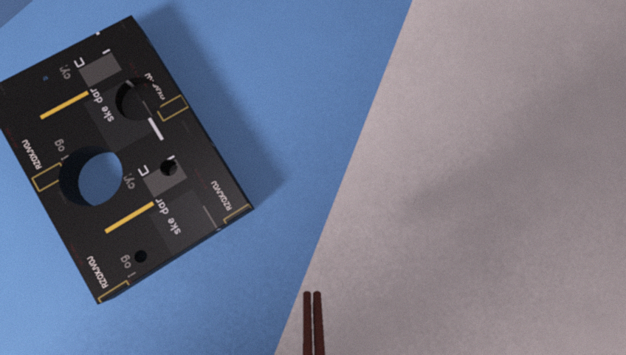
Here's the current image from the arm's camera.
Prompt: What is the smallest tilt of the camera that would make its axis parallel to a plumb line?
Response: 9°

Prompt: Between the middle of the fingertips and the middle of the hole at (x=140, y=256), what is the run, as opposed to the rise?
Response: 8.4 centimetres

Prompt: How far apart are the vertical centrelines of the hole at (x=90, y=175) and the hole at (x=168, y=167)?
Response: 3.8 centimetres

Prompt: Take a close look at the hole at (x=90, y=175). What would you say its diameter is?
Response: 3.1 centimetres

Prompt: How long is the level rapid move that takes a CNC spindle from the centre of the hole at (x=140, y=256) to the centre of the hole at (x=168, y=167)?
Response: 4.5 centimetres

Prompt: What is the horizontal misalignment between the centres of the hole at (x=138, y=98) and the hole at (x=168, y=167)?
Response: 4.0 centimetres

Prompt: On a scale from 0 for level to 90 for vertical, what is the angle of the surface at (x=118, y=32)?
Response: 0°

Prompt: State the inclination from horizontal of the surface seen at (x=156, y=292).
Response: 0°

